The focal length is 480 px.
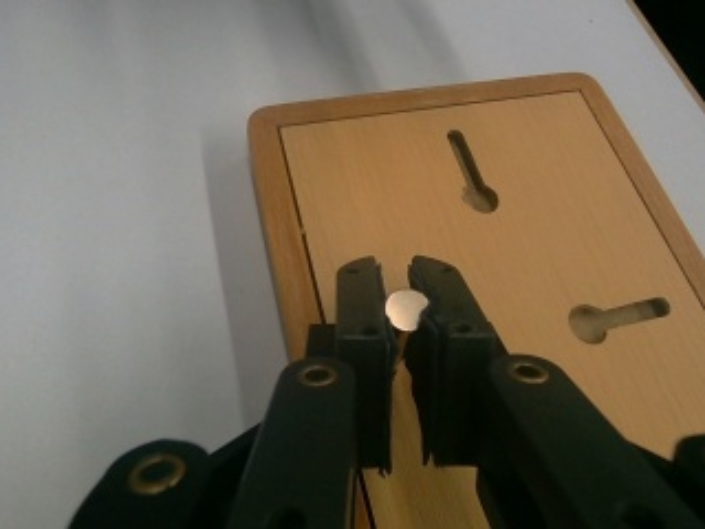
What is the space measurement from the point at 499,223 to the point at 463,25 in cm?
19.8

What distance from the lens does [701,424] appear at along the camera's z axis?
0.097 m

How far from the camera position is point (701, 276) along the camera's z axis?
0.117 metres

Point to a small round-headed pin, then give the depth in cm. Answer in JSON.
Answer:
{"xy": [406, 309], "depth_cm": 8.4}

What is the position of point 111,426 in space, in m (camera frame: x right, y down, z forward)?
(-0.054, 0.036, 0.107)

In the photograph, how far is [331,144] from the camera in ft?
0.417

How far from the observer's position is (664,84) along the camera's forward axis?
0.382m

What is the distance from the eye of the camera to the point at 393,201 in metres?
0.118

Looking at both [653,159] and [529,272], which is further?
[653,159]

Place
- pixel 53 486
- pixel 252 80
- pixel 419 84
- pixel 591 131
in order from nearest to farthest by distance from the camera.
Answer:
pixel 53 486 → pixel 591 131 → pixel 252 80 → pixel 419 84

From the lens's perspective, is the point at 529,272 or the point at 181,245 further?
the point at 181,245

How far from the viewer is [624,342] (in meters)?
0.103

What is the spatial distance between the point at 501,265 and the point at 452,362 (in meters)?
0.046

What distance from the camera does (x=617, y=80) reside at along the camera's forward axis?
341 millimetres

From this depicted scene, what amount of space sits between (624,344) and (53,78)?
16.7 cm

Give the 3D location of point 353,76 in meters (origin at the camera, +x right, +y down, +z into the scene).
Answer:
(0.000, -0.080, 0.204)

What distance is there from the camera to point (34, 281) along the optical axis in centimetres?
11.3

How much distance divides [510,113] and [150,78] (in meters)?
0.117
